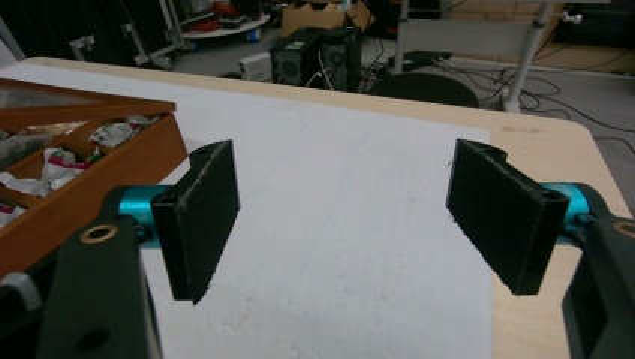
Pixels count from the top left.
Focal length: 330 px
**Question:** Roughly how far is the spot at pixel (342, 316) from the box at (96, 186) in the actual scene? (Unit: cm)
**Answer:** 20.6 cm

**Question:** Roughly how far is the spot at pixel (399, 340) from the spot at pixel (474, 192) in the actual scene? (Unit: cm)
**Answer:** 12.9 cm

**Question:** Roughly how far is the spot at pixel (297, 23) from the spot at pixel (500, 229) in the actual scene? (Unit: cm)
**Answer:** 267.5 cm

